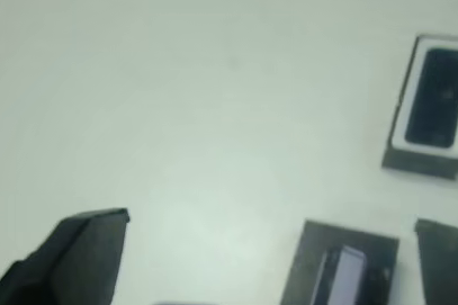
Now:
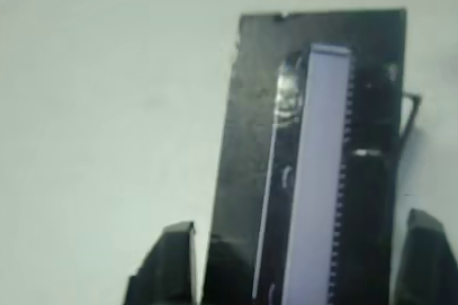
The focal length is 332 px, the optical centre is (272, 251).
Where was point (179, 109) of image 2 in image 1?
[253, 64]
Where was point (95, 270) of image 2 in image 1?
[219, 207]
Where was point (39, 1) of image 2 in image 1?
out of view
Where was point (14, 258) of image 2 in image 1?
[136, 205]
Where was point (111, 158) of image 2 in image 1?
[201, 112]
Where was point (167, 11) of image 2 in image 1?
out of view
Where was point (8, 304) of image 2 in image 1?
[146, 243]
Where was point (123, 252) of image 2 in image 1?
[240, 190]
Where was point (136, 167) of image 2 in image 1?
[228, 118]
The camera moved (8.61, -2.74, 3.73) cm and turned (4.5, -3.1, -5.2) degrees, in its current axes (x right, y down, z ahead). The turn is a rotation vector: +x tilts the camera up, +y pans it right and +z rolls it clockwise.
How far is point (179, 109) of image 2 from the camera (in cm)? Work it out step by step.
Same point in image 1: (253, 64)
Lens distortion: small
With the camera's turn undone = (253, 64) rotated by (-4.5, 3.1, 5.2) degrees = (287, 97)
Shift in x = 287 - 179 = 108 px
Pixels from centre = 287 - 272 = 15 px
Depth = (focal length × move right - pixels from centre × move ahead) / shift = (332 × 8.61 - 15 × 3.73) / 108 = (2858.52 - 55.95) / 108 = 2802.57 / 108 = 25.9 cm
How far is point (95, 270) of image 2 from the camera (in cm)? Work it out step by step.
Same point in image 1: (219, 207)
Lens distortion: small
With the camera's turn undone = (219, 207) rotated by (-4.5, 3.1, 5.2) degrees = (241, 230)
Shift in x = 241 - 95 = 146 px
Pixels from centre = 241 - 272 = -31 px
Depth = (focal length × move right - pixels from centre × move ahead) / shift = (332 × 8.61 - (-31) × 3.73) / 146 = (2858.52 - (-115.63)) / 146 = 2974.15 / 146 = 20.4 cm
